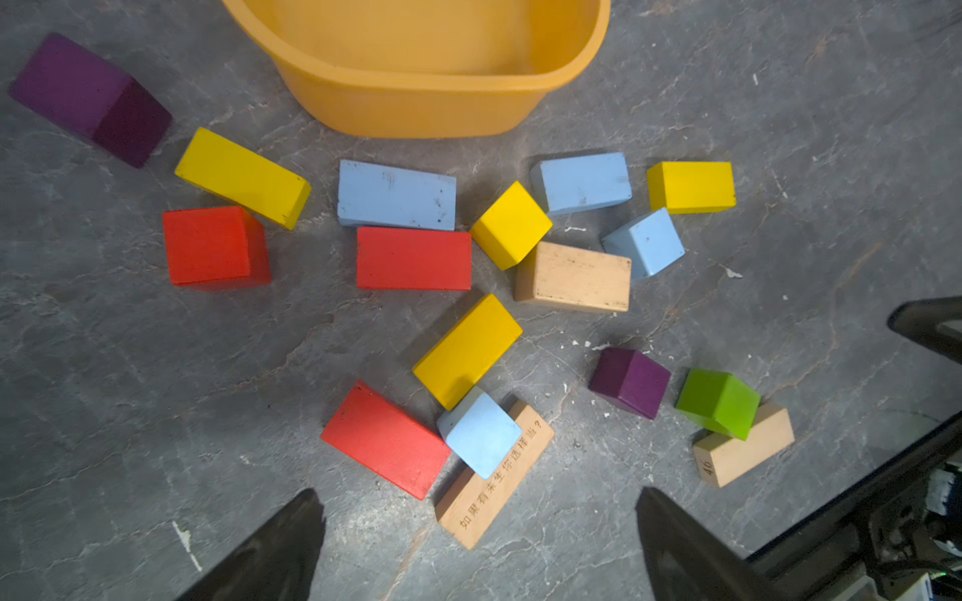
**Question:** After rotating the image a quarter turn to the right, would the light-blue block at column 392, row 197 sit above or below the blue block at column 646, row 241?
**Answer:** above

**Question:** If the blue block at column 646, row 241 were knocked straight sideways toward the closer of the photo's left and right edges, which edge would it head for, right or left?
**Answer:** right

